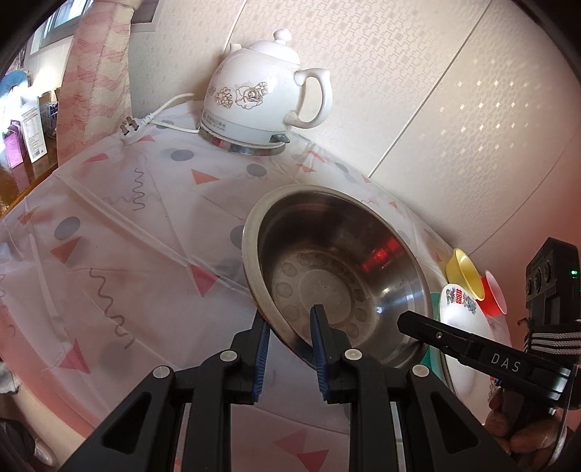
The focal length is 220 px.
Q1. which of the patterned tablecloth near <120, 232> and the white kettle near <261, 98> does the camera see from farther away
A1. the white kettle

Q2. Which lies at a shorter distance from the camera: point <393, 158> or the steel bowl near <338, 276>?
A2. the steel bowl near <338, 276>

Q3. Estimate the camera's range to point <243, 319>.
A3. 15.7 cm

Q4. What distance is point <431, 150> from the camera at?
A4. 34.5 cm

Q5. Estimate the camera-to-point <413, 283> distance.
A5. 18.7 cm

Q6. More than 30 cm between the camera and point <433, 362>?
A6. no

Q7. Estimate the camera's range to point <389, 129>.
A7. 34.8 cm

